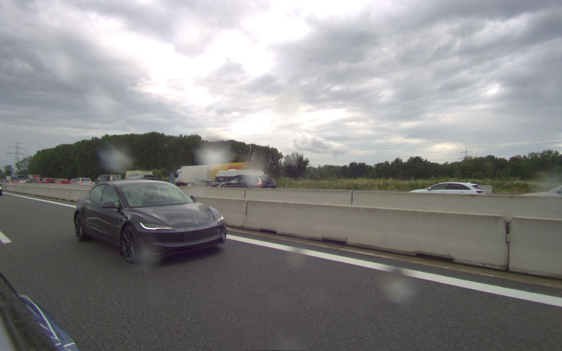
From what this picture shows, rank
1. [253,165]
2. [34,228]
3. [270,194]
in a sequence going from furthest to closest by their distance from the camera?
[253,165] → [270,194] → [34,228]

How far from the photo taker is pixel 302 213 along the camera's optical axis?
7182 millimetres

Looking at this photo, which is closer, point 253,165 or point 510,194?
point 510,194

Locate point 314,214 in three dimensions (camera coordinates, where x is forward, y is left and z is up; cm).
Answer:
(692, -90, -92)

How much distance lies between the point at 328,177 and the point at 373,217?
211ft

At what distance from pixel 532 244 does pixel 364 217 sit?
104 inches

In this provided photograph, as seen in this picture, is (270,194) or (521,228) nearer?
(521,228)

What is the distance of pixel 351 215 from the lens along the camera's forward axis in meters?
6.28

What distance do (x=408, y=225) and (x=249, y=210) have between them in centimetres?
436

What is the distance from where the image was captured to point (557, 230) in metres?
4.22

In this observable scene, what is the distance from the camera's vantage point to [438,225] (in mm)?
5200

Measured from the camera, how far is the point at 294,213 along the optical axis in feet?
24.0

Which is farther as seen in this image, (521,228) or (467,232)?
(467,232)

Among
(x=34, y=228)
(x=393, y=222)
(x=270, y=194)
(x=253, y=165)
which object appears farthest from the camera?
(x=253, y=165)

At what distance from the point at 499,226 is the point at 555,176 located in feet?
201

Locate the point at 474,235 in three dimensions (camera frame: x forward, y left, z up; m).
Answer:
(4.82, -3.27, -0.97)

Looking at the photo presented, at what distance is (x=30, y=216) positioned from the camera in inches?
475

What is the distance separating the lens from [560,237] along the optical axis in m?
4.16

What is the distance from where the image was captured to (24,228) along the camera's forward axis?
904 cm

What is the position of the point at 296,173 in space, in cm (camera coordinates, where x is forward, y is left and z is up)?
(7024, -475, 17)

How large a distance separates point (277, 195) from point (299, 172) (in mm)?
56603

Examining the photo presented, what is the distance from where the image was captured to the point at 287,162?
236 feet

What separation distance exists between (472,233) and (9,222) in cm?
1385
